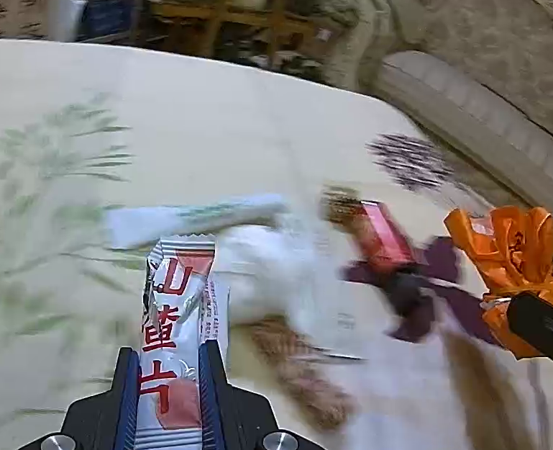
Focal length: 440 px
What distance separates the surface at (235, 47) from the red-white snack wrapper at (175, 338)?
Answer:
1.361 m.
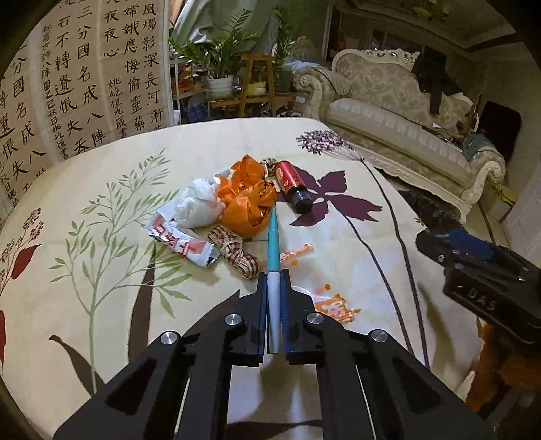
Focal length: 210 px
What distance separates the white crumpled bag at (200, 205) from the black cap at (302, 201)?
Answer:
0.095 m.
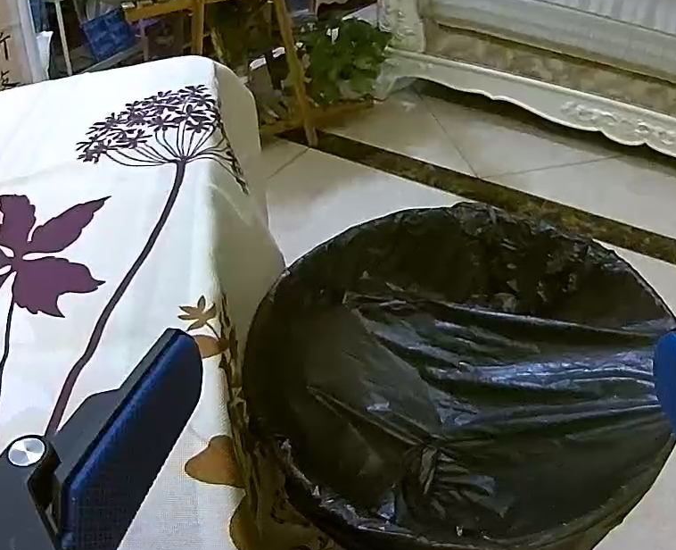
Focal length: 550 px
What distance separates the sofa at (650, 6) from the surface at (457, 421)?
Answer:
1.293 m.
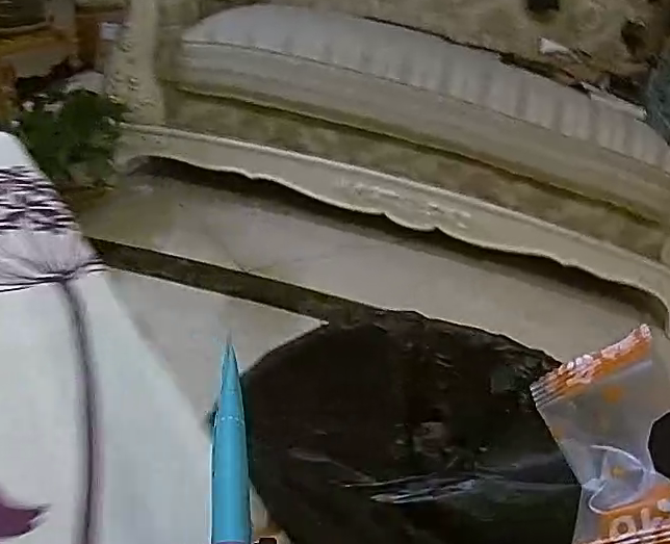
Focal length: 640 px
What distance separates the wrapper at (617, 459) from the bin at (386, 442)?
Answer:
0.237 m.
